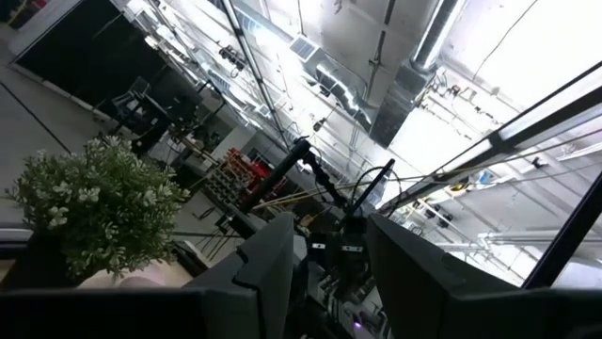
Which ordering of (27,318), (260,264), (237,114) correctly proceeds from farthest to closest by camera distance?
(237,114), (260,264), (27,318)

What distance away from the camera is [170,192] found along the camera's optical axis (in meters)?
0.406

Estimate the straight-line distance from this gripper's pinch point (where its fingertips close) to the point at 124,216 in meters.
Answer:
0.329

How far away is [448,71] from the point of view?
269.2 centimetres

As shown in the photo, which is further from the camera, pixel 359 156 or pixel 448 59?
pixel 359 156

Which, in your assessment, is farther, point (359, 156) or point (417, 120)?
point (359, 156)

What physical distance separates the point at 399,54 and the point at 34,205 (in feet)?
9.549

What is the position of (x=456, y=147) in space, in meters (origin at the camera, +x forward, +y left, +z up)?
(3.347, -1.690, 0.279)

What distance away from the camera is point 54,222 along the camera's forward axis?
0.992 ft

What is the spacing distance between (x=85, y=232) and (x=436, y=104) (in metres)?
3.274

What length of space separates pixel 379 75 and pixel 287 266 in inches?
133.28

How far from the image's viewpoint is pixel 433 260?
0.069 meters

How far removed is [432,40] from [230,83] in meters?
3.491

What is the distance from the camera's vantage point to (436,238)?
181.83 inches

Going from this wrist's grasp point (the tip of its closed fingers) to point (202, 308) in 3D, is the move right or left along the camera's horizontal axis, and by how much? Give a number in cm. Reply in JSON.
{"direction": "left", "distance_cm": 2.2}

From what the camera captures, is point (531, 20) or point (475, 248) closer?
point (531, 20)

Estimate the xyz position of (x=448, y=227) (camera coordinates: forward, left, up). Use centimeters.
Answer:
(453.4, -216.3, -81.9)

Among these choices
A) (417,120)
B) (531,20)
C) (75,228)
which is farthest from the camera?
(417,120)

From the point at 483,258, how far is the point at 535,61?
119.68 inches

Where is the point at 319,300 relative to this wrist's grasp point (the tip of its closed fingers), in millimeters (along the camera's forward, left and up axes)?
(626, -28, -291)

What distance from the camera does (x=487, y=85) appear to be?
253.0 centimetres

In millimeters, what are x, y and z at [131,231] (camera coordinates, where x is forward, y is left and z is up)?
(358, 204, -69)

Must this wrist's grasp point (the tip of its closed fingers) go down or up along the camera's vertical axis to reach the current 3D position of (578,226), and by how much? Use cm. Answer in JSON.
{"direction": "down", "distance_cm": 9.4}

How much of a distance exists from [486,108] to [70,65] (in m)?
4.661

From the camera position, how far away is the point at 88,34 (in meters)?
3.690

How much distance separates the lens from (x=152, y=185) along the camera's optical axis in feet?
1.268

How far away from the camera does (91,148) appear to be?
0.366m
